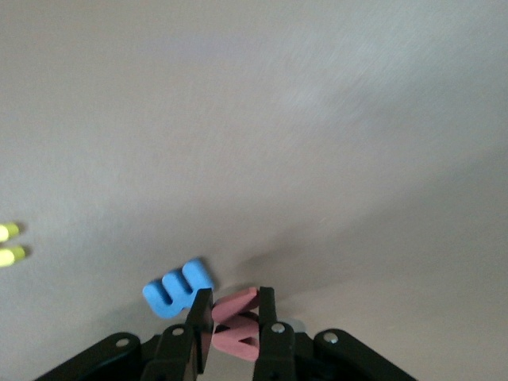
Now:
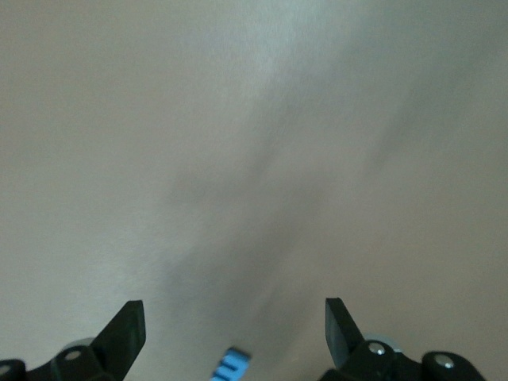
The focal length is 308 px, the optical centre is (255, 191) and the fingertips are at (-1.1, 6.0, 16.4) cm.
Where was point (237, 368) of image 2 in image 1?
[193, 289]
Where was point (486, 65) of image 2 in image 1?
out of view
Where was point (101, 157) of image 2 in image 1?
out of view
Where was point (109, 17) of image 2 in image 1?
out of view
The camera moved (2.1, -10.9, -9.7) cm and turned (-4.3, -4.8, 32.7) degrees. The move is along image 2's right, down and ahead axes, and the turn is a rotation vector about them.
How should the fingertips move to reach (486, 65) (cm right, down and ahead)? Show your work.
In image 1: out of view, so can't triangulate
Depth ≈ 24.2 cm
Right of the camera ≈ 18.3 cm
Down from the camera ≈ -10.0 cm
From the fingertips = (right, down, depth) − fingertips = (18.3, -10.0, 24.2) − (-1.1, 6.0, 16.4) = (19.4, -16.0, 7.8) cm
Between the fingers? no
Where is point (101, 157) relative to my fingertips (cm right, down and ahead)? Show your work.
In image 1: out of view, so can't triangulate
Depth ≈ 25.5 cm
Right of the camera ≈ -12.9 cm
Down from the camera ≈ -2.9 cm
From the fingertips = (right, down, depth) − fingertips = (-12.9, -2.9, 25.5) − (-1.1, 6.0, 16.4) = (-11.8, -8.9, 9.1) cm
Between the fingers? no
